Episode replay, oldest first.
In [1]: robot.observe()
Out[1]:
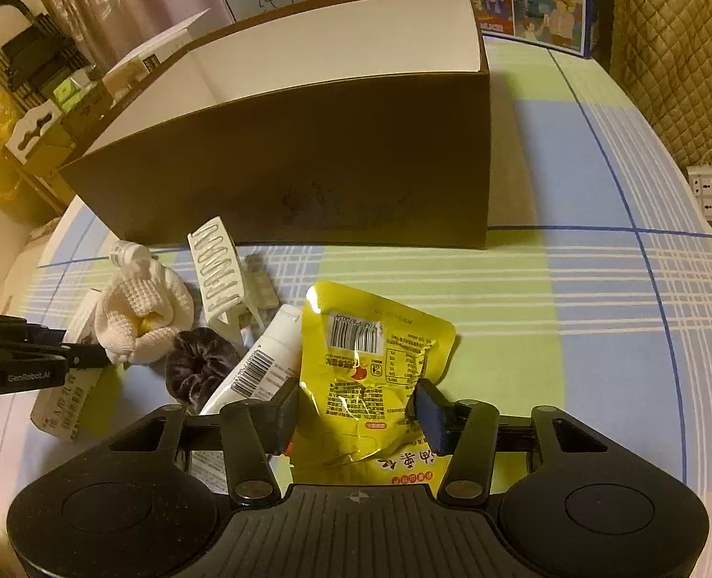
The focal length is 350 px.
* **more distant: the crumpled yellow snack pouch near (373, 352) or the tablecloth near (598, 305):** The tablecloth.
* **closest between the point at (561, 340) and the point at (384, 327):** The point at (384, 327).
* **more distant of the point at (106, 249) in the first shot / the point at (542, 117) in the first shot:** The point at (106, 249) in the first shot.
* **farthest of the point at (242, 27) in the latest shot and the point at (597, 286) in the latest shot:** The point at (242, 27) in the latest shot.
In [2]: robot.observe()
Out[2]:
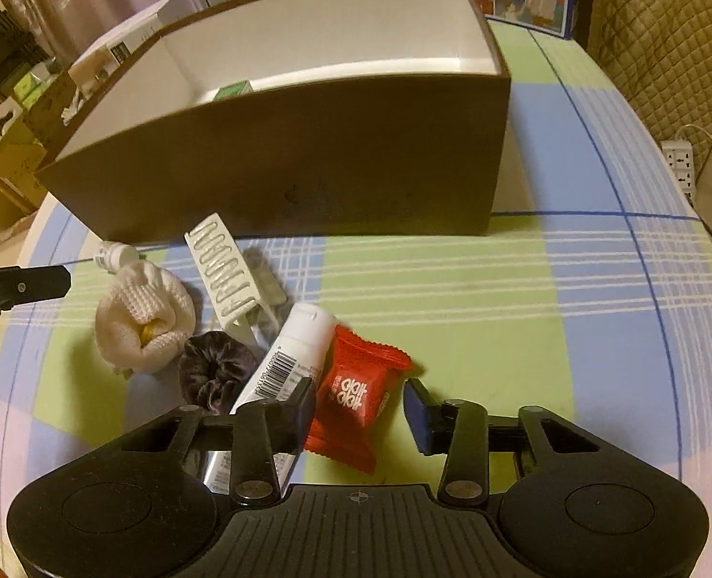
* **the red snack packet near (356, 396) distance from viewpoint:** 169 millimetres.
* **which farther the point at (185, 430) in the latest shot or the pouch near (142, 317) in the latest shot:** The pouch near (142, 317) in the latest shot.
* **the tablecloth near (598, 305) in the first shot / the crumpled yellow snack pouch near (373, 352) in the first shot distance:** 142 millimetres.
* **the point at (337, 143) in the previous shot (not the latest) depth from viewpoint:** 169 millimetres.
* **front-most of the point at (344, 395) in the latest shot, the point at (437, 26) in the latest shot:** The point at (344, 395) in the latest shot.
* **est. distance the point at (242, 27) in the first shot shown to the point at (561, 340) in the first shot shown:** 441 millimetres.
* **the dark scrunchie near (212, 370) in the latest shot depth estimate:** 191 millimetres.
